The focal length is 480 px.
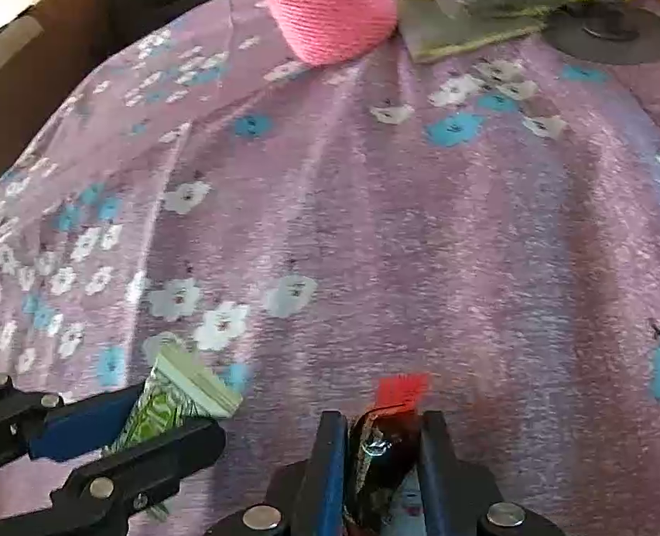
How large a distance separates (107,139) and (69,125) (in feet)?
0.475

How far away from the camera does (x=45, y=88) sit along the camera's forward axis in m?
1.276

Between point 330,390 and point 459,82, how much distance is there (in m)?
0.162

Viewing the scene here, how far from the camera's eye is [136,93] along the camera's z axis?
43.3 cm

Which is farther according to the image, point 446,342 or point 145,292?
point 145,292

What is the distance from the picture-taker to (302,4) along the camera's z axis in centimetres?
25.6

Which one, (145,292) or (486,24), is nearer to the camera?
(145,292)

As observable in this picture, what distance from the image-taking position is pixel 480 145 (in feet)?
0.602

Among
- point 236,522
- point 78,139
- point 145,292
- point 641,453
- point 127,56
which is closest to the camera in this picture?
point 236,522

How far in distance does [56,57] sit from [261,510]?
5.573 ft

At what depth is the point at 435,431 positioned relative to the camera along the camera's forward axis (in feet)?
0.341

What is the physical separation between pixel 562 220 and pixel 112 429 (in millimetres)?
169

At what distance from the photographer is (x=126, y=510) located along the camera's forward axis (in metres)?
0.107

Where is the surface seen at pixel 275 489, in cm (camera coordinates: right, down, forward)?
(-1.2, 4.4, 8.9)

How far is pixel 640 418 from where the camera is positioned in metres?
0.101

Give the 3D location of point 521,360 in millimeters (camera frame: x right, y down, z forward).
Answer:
(55, 26, 127)

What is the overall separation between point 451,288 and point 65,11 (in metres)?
1.766

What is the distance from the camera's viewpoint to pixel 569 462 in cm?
10.5

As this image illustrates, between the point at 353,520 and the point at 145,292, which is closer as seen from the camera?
the point at 353,520

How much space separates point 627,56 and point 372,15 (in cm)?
15.3

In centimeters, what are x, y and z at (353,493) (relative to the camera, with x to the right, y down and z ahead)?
(0.5, 5.5, 10.8)

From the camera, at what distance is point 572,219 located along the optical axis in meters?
0.148

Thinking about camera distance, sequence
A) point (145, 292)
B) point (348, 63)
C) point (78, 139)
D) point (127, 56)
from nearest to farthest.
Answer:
point (145, 292), point (348, 63), point (78, 139), point (127, 56)
